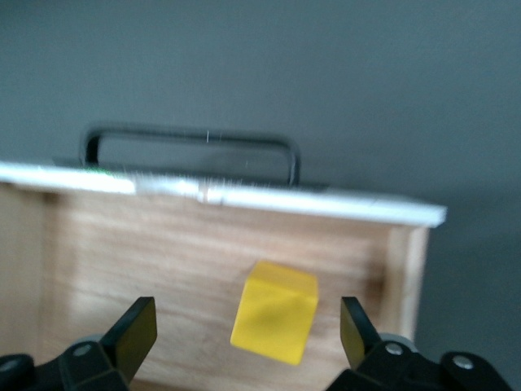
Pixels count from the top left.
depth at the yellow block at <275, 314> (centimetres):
20.2
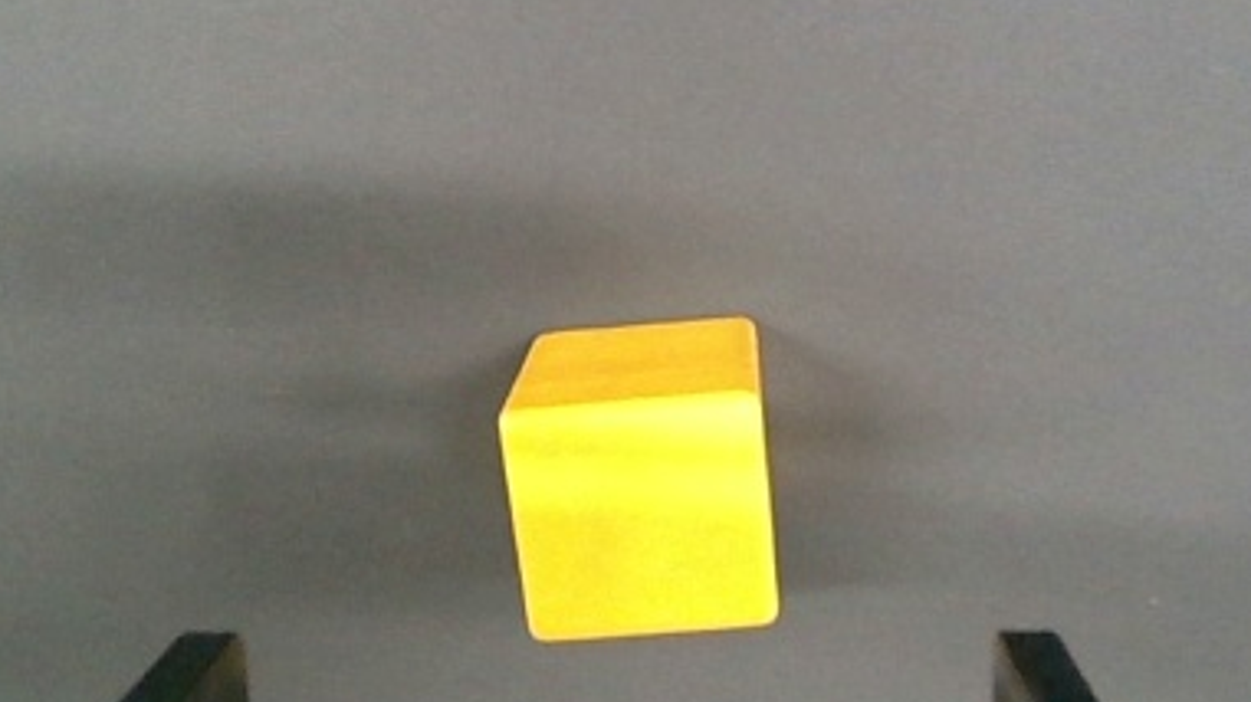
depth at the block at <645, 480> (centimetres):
24.1
